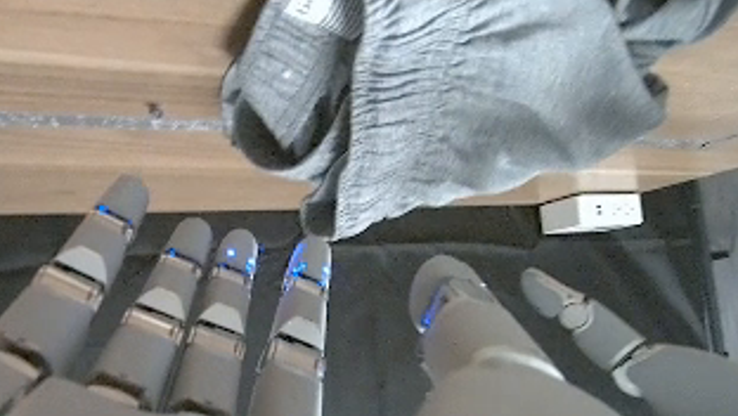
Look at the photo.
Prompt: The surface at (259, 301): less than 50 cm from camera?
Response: no

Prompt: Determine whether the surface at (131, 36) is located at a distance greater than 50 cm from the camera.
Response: no

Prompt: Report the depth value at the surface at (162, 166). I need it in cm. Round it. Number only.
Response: 44

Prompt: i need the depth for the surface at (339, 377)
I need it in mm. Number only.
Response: 670

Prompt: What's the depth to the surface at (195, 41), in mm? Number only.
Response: 275

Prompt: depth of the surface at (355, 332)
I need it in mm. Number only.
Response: 702

